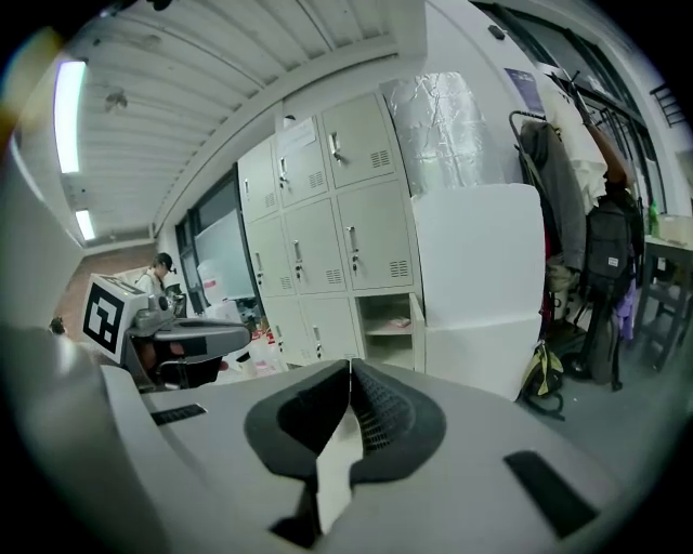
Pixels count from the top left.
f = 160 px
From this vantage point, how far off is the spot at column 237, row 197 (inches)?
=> I'd say 69.9 inches.
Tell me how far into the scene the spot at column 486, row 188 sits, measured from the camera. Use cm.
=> 43.3 centimetres from the camera.
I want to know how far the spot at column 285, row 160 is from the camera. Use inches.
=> Roughly 28.3 inches.
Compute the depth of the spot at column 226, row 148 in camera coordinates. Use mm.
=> 1419 millimetres from the camera.
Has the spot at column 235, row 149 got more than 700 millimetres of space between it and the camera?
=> yes
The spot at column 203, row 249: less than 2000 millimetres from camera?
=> no
